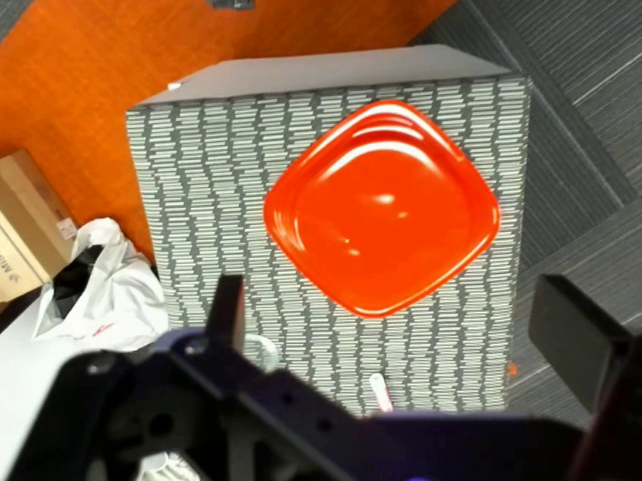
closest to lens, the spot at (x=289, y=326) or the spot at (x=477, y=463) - the spot at (x=477, y=463)
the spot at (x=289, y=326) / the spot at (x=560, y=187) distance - 32 inches
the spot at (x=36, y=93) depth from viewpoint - 46 inches
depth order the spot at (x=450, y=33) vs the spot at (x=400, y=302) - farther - the spot at (x=450, y=33)
